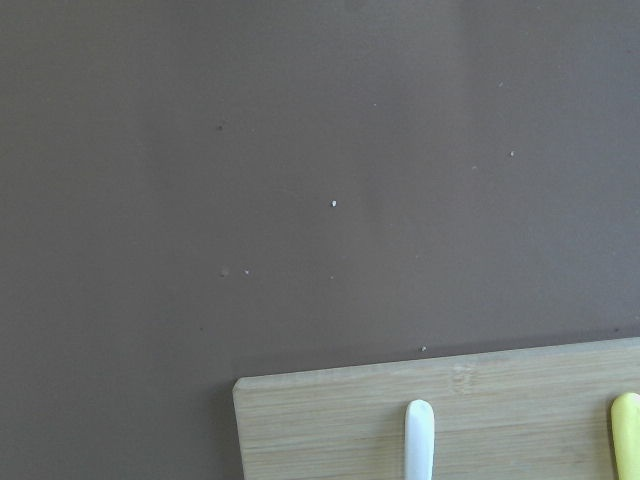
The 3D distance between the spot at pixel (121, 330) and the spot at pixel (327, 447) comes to 15.6cm.
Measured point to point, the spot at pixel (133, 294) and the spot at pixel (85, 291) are 3.3cm apart.
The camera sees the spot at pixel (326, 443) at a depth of 29.1cm.
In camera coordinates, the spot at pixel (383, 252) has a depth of 29.8cm.
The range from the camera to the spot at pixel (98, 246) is 30.8cm.
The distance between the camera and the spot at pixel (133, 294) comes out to 30.9cm.
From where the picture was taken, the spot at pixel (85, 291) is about 31.1cm away.
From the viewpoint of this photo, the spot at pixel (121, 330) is 31.2cm away.
